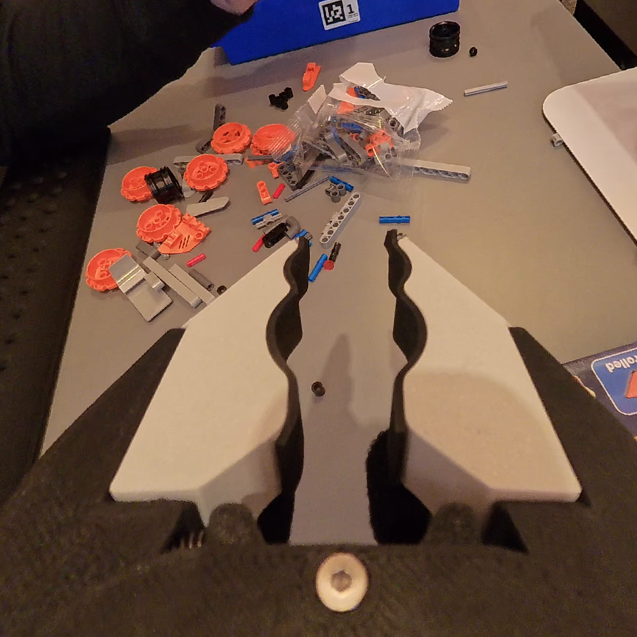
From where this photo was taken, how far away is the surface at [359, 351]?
The depth is 29.1 cm.
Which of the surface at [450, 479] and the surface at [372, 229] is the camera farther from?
The surface at [372, 229] is more distant.
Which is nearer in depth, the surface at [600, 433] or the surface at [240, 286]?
That's the surface at [600, 433].
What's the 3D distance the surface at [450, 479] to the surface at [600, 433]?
My estimate is 2.7 cm.
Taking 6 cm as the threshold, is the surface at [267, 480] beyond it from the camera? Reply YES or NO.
YES
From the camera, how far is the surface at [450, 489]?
Approximately 6.9 cm.
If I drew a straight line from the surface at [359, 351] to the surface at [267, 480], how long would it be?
Somewhere around 22.0 cm.
